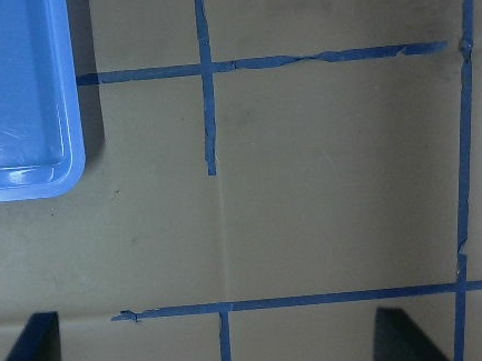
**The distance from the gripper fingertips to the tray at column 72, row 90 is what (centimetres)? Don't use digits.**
thirty-two centimetres

